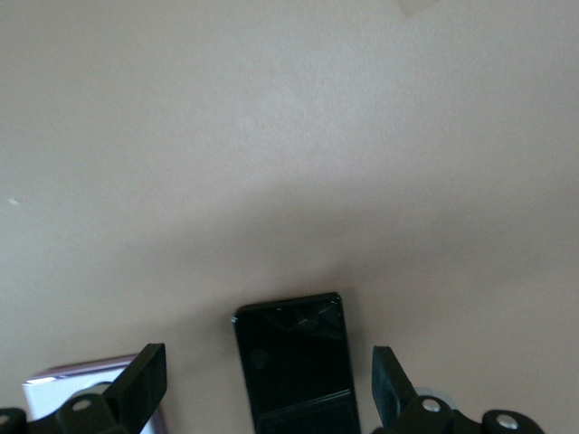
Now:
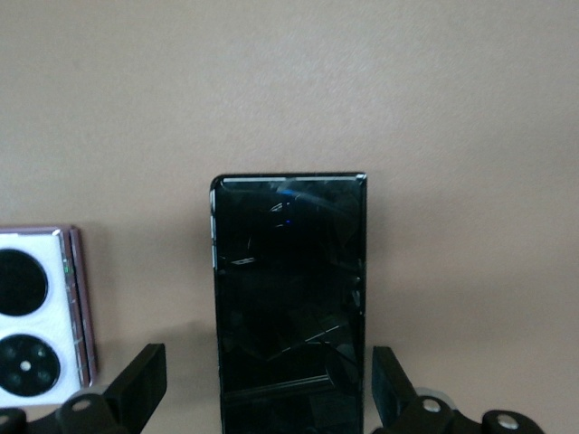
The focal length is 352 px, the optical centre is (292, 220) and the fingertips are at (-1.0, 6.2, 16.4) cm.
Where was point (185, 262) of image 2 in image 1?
[222, 373]
